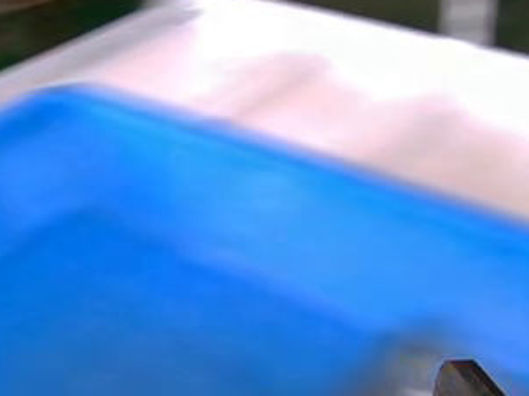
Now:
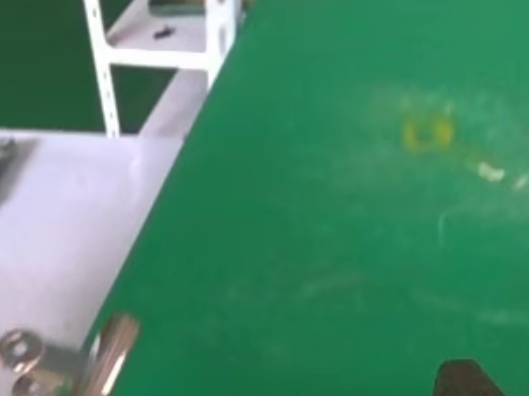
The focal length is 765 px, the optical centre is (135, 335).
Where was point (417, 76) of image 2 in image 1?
out of view
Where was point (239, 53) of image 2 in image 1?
out of view
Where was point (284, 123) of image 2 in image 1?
out of view
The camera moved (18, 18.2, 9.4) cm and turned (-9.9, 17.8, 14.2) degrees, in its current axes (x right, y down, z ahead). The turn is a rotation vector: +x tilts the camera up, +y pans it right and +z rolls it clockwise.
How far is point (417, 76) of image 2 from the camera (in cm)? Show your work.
Match in image 1: out of view, so can't triangulate
Depth by eye ≈ 54.3 cm
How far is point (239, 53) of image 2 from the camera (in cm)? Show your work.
Match in image 1: out of view, so can't triangulate
Depth by eye ≈ 59.3 cm
